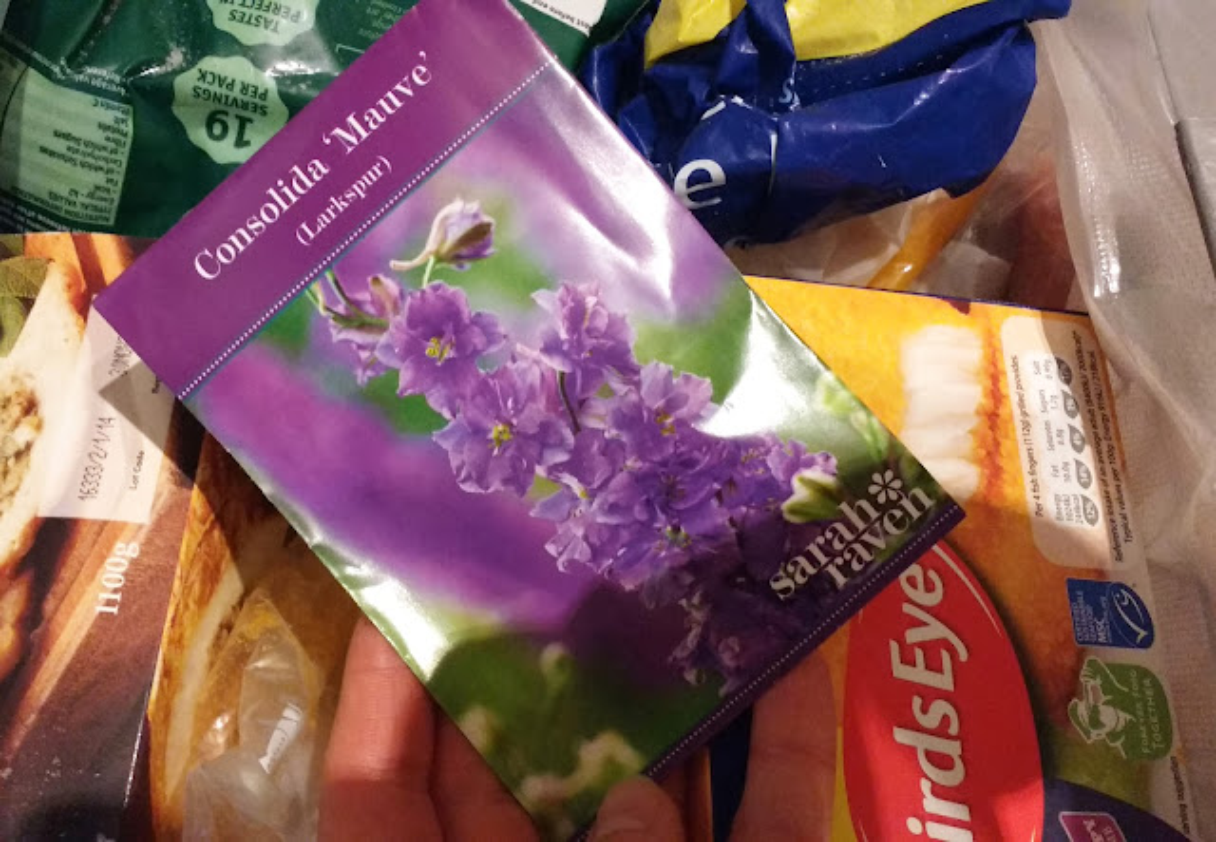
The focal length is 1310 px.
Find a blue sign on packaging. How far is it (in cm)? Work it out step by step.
Position in the image: (1108, 614)
Edges: (1068, 593), (1152, 637)
Size in pixels = √((1152 − 1068)² + (637 − 593)²) = 95 px
Real size ≈ 2.3 cm
Depth = focal length × real size / size in pixels = 1310 × 2.3 / 95 = 31.7 cm
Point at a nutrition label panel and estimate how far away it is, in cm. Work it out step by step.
Position in the image: (1066, 443)
Edges: (1038, 320), (1091, 567)
Size in pixels = √((1091 − 1038)² + (567 − 320)²) = 253 px
Real size ≈ 6.5 cm
Depth = focal length × real size / size in pixels = 1310 × 6.5 / 253 = 33.7 cm
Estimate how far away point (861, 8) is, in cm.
34.6
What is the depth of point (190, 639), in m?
0.311
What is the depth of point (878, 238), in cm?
37.9
